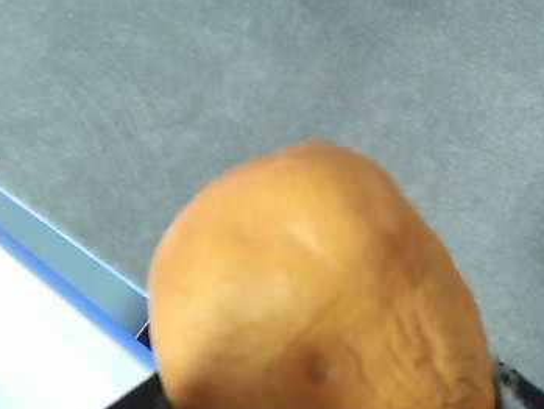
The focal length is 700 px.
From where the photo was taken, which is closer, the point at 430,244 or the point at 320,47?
the point at 430,244

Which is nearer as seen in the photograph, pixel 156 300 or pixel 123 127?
pixel 156 300

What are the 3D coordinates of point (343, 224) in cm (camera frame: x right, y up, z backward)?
(1.1, -0.3, -10.4)

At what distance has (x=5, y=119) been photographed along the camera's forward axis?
375 millimetres

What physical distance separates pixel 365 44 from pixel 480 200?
0.295 feet

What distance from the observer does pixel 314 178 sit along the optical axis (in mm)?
109

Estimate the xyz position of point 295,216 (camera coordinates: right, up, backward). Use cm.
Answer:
(0.3, -0.2, -10.5)

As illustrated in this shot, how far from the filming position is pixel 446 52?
1.033 feet

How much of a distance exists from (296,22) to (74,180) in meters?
0.13

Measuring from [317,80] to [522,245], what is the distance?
0.12 metres

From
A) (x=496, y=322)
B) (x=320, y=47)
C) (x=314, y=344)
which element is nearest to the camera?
(x=314, y=344)

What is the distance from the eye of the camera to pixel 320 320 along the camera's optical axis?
0.329ft

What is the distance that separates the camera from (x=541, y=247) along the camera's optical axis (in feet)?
0.95

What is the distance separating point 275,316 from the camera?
101mm

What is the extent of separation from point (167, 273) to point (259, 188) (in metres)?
0.02

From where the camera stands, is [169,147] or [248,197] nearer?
[248,197]

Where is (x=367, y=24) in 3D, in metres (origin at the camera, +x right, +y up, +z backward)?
(0.044, 0.083, -0.328)

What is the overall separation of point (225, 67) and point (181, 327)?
0.25m

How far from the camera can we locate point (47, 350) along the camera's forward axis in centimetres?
35.1

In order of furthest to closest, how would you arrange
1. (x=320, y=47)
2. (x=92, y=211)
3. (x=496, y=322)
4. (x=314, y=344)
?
(x=92, y=211)
(x=320, y=47)
(x=496, y=322)
(x=314, y=344)

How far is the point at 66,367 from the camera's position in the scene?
347mm

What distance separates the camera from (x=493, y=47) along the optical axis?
309 millimetres

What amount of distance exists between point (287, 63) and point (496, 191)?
0.376ft
